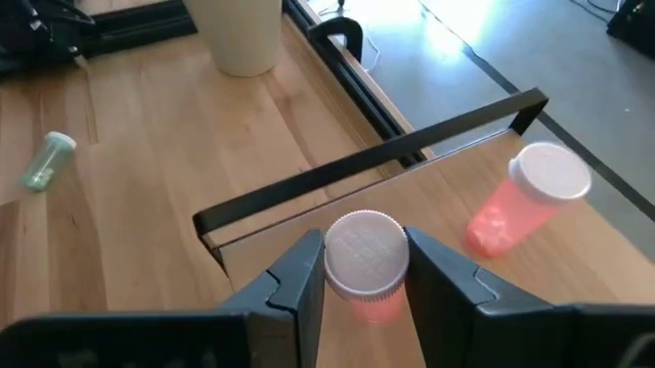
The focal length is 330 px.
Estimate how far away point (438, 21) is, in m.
2.181
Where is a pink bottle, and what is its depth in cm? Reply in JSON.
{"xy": [549, 180], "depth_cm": 12.1}
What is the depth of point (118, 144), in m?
0.391
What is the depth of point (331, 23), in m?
0.486
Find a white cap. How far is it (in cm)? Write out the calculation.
Location: (366, 245)
Opposite edges: (366, 211), (366, 301)
Apparent span = 301 − 211 = 90 px
True span ≈ 2.6 cm
Depth = focal length × true span ÷ apparent span = 330 × 2.6 ÷ 90 = 9.5 cm
